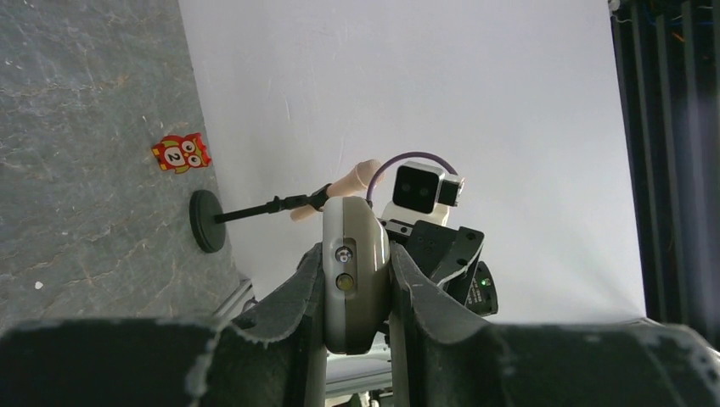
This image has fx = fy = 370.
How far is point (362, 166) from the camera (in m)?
0.604
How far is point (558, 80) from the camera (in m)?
0.832
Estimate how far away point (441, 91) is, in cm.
82.4
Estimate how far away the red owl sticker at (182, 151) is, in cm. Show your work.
True span ≈ 7.1 cm
Endpoints: (157, 158), (206, 146)
Span in pixels = √((206 - 157)² + (158 - 146)²) = 50 px
Depth = focal length × true span / span in pixels = 370 × 7.1 / 50 = 52.5 cm
